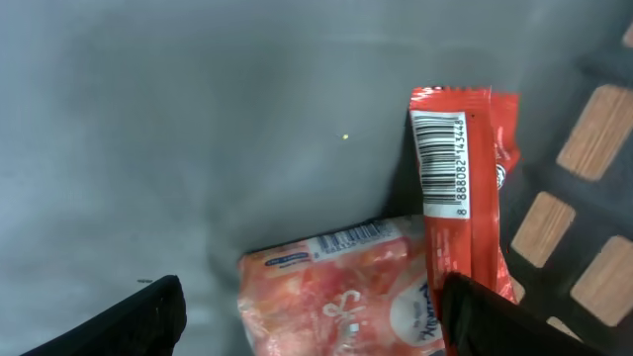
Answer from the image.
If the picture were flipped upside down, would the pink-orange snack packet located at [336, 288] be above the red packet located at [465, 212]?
Yes

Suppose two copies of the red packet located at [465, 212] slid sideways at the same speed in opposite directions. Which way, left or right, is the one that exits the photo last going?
Left

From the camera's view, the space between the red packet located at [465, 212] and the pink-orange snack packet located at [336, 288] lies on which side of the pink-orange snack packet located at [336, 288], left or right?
Right

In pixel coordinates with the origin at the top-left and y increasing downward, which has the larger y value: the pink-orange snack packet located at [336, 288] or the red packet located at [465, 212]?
The pink-orange snack packet

